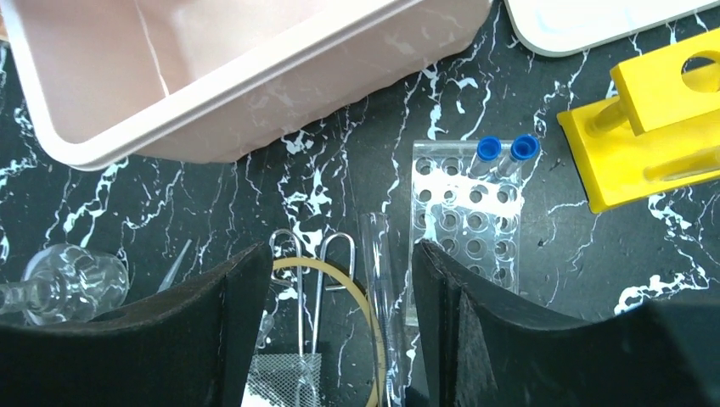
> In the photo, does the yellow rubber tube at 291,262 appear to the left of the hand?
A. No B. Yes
B. Yes
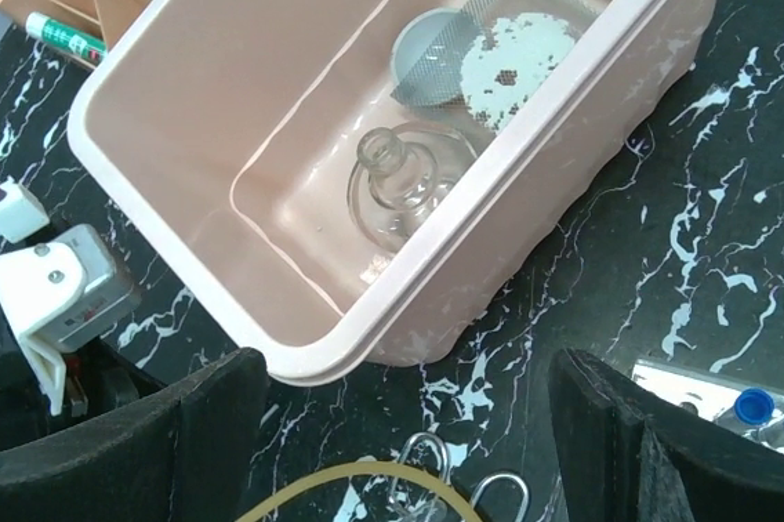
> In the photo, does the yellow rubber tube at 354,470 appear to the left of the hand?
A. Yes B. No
A. Yes
